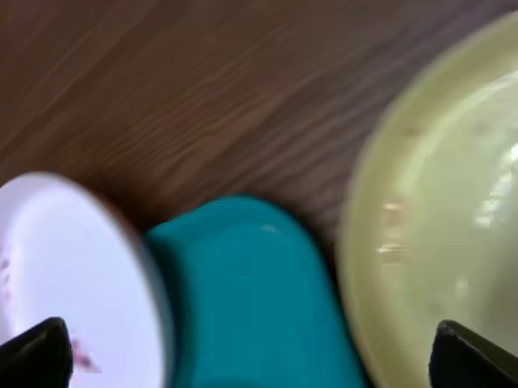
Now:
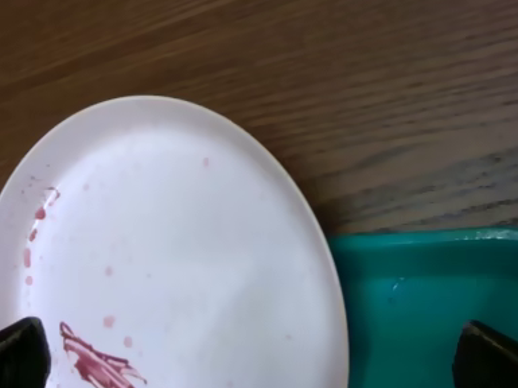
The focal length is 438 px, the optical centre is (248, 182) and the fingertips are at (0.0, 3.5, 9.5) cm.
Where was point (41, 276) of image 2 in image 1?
[18, 304]
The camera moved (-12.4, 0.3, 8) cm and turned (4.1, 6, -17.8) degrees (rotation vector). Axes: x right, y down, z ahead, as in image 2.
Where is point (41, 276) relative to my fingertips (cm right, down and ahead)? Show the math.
In image 1: (18, 304)
Lens distortion: small
Without the rotation = (18, 304) rotated by (-4.1, -6, 17.8) degrees = (-83, 257)
Shift in x = -83 - 41 = -124 px
Pixels from centre = -83 - 248 = -331 px
Depth = (focal length × move right - pixels from centre × move ahead) / shift = (438 × (-12.4) - (-331) × 8) / (-124) = (-5431.2 - (-2648)) / (-124) = -2783.2 / (-124) = 22.4 cm
Right of the camera = (x - centre x) × depth / focal length = (41 - 248) × 22.4 / 438 = -10.6 cm
Down from the camera = (y - centre y) × depth / focal length = (276 - 182) × 22.4 / 438 = 4.8 cm
Offset = (right, down, depth) - fingertips = (-10.6, 4.8, 22.4) - (0.0, 3.5, 9.5) = (-10.6, 1.3, 12.9) cm
If I closed now, would that point be between the fingertips? no
